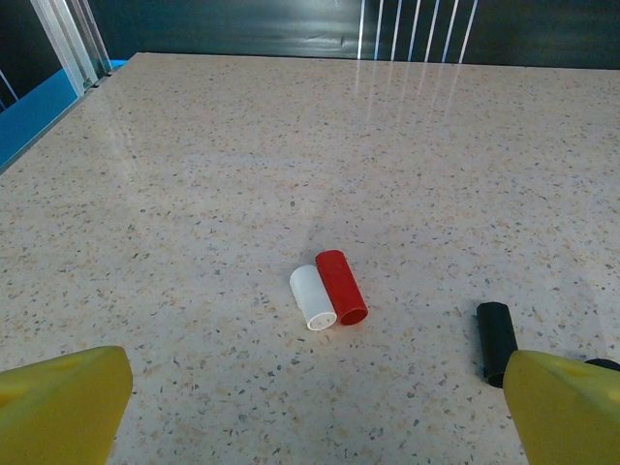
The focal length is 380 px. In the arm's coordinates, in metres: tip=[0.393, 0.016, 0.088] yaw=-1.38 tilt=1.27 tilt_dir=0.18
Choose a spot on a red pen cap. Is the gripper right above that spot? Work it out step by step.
Red pen cap: at (339, 281)
Spot straight below the gripper: (312, 461)
Gap right in the picture ≈ 0.013 m
Gap up in the picture ≈ 0.077 m
Picture right, in the arm's axes = (cos(yaw), sin(yaw)) = (cos(-1.38), sin(-1.38)) = (0.190, -0.982)
Picture up, in the arm's axes = (-sin(yaw), cos(yaw)) = (0.982, 0.190)
Move = gap right · picture right + gap up · picture up = 0.013 · (0.190, -0.982) + 0.077 · (0.982, 0.190) = (0.078, 0.002) m
Goal = tip + move = (0.393, 0.016) + (0.078, 0.002) = (0.471, 0.018) m
Distance to move = √(0.078² + 0.002²) = 0.078 m
Lined up (within 0.02 m)? 0.078 ≥ 0.02, so no
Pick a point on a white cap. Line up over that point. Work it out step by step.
White cap: at (313, 300)
Spot straight below the gripper: (312, 461)
Gap right in the picture ≈ 0.000 m
Gap up in the picture ≈ 0.066 m
Picture right, in the arm's axes = (cos(yaw), sin(yaw)) = (cos(-1.38), sin(-1.38)) = (0.190, -0.982)
Picture up, in the arm's axes = (-sin(yaw), cos(yaw)) = (0.982, 0.190)
Move = gap right · picture right + gap up · picture up = 0.000 · (0.190, -0.982) + 0.066 · (0.982, 0.190) = (0.065, 0.013) m
Goal = tip + move = (0.393, 0.016) + (0.065, 0.013) = (0.458, 0.029) m
Distance to move = √(0.065² + 0.013²) = 0.066 m
Lined up to begin with (within 0.02 m)? 0.066 ≥ 0.02, so no
